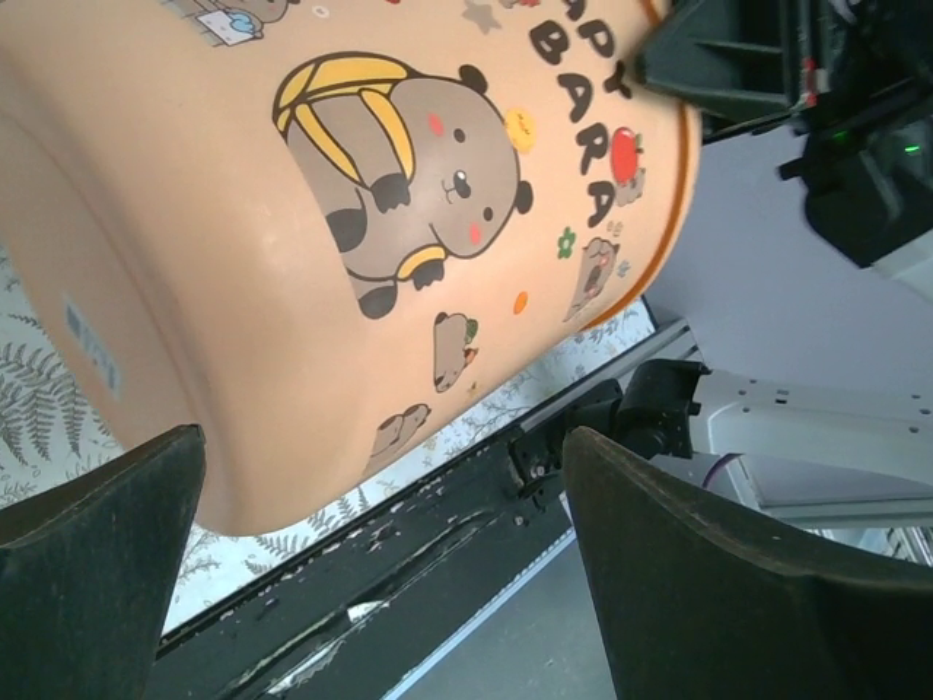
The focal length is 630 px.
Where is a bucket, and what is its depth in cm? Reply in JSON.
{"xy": [254, 248], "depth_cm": 15.5}
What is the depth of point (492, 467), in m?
0.600
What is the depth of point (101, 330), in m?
0.211
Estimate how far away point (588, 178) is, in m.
0.230
